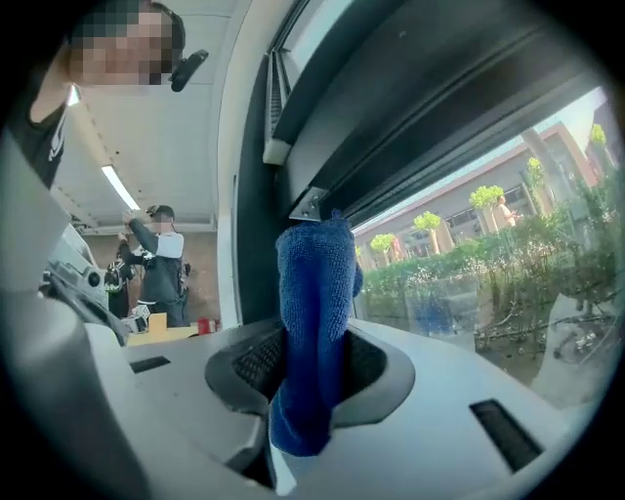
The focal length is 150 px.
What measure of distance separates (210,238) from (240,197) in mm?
3939

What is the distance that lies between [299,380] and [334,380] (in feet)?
0.077

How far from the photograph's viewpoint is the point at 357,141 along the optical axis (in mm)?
79

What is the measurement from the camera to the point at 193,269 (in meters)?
2.924

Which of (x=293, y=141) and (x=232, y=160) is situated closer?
(x=293, y=141)

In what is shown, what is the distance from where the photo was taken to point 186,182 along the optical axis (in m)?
2.043

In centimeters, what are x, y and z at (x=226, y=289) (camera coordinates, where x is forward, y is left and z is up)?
(231.8, 151.1, -75.1)

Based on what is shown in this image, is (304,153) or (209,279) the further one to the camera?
(209,279)

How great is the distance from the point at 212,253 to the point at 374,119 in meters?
3.943

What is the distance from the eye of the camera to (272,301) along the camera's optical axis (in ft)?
0.461

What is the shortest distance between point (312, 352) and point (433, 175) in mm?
161

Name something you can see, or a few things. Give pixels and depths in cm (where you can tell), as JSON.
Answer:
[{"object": "glass", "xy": [488, 253]}, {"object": "cloth", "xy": [315, 323], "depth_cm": 8.1}]

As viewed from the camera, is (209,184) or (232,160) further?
(209,184)

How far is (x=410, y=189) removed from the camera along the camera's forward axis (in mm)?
114

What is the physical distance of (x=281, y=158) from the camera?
15.7 centimetres

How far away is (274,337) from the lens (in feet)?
0.251

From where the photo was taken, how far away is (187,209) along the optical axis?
274.4 centimetres

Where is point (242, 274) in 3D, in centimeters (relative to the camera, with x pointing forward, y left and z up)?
(13.8, 7.0, -2.8)
